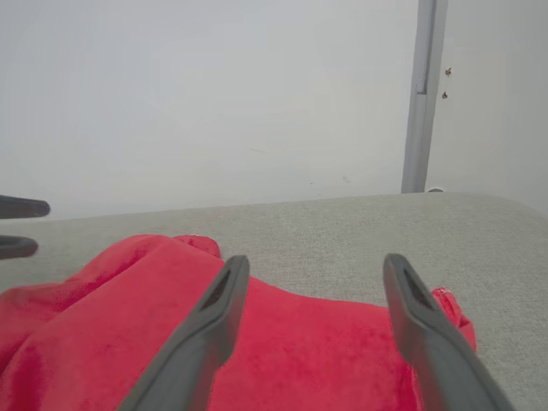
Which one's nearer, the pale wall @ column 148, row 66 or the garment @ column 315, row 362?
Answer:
The garment.
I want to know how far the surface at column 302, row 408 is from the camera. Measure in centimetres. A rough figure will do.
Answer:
17 centimetres.
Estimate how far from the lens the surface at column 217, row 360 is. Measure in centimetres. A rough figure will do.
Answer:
9 centimetres.
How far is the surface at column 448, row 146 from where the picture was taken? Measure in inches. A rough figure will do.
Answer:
23 inches.
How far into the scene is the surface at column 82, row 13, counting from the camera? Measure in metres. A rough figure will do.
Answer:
0.47 metres.
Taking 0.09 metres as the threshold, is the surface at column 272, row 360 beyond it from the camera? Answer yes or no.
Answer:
Yes.
